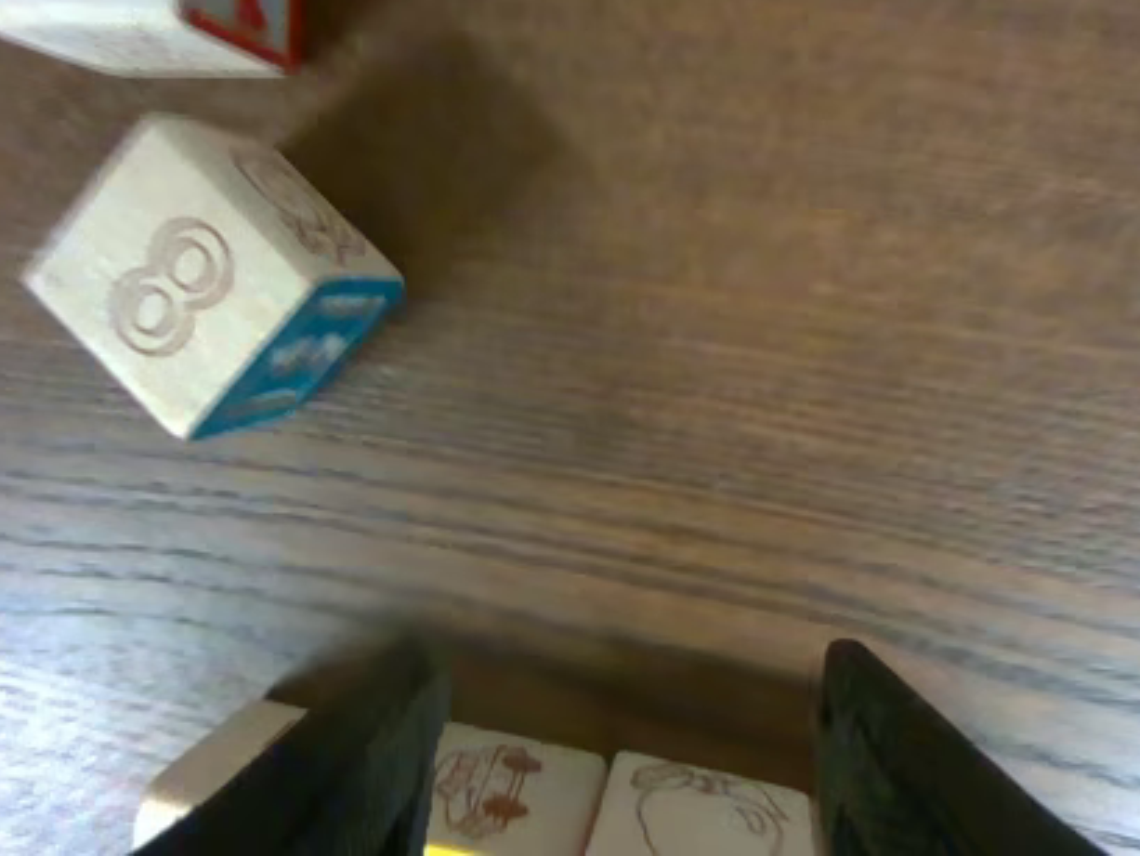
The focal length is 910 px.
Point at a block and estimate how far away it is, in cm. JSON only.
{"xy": [204, 271], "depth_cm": 11.4}
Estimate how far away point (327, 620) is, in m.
0.148
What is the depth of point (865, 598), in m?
0.135
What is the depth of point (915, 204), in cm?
13.0
